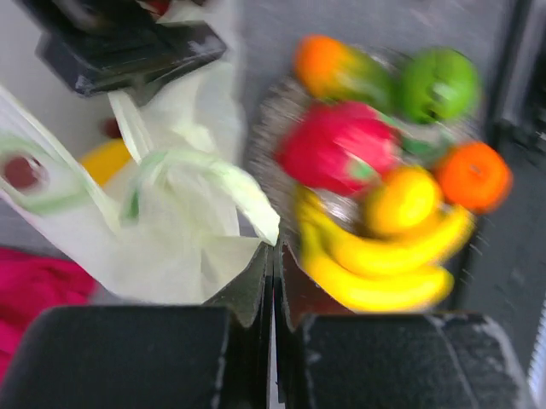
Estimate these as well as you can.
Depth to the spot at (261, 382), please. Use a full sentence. The camera's distance to the spot at (261, 382) comes out to 2.5 inches.
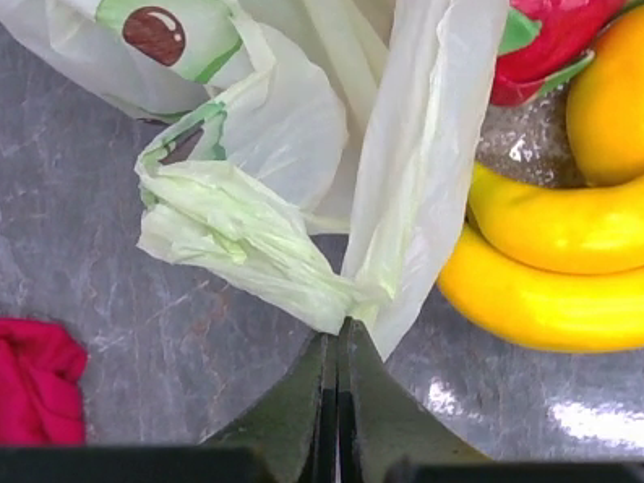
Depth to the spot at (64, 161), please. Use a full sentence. The camera's distance to the spot at (64, 161) comes out to 15.5 inches.
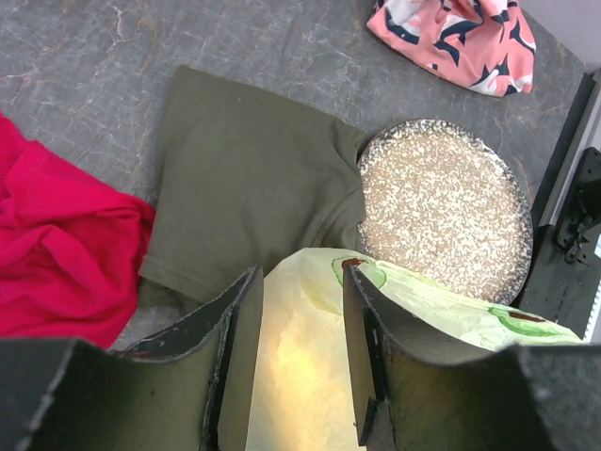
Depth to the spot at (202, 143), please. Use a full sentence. The camera's distance to the spot at (202, 143) comes out to 15.0 inches.
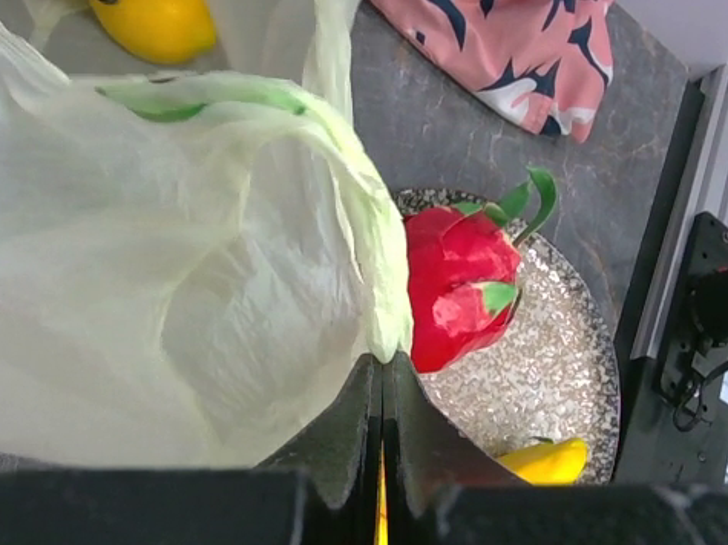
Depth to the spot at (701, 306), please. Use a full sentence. The camera's distance to the spot at (701, 306) comes out to 20.2 inches.
